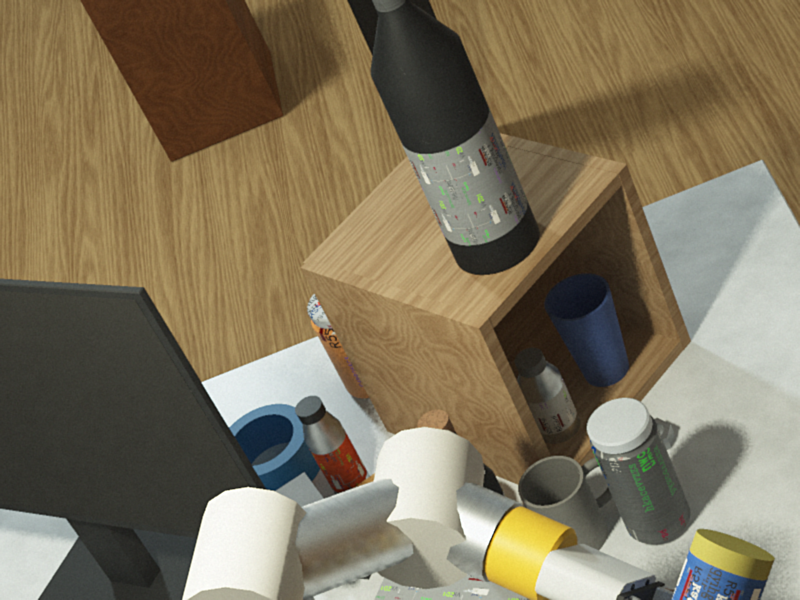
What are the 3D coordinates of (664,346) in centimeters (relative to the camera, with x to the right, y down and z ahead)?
(28.2, 4.9, 201.7)

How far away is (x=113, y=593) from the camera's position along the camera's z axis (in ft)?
6.725

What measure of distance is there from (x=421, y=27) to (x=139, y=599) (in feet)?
2.388

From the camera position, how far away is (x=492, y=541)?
4.643 ft

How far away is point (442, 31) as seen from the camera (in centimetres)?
168.9

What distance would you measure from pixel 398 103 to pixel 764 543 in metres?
0.543

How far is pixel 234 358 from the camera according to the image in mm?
3483

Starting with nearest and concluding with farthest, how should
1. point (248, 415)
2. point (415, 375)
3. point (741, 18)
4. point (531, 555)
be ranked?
point (531, 555) → point (415, 375) → point (248, 415) → point (741, 18)

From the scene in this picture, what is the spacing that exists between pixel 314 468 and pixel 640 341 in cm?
38.2

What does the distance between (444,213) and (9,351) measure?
1.401 feet

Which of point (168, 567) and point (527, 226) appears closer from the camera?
point (527, 226)

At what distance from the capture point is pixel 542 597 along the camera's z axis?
1.410 meters

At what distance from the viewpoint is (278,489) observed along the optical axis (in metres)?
2.017

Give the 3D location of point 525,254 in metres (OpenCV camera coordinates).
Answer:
(0.121, -0.044, 1.822)

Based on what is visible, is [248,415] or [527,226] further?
[248,415]

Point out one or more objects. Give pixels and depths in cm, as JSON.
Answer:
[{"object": "cup", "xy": [589, 327], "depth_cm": 193.7}, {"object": "jar", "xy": [638, 471], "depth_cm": 176.9}]

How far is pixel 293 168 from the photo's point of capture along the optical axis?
12.684ft

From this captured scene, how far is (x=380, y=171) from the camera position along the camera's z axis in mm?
3749
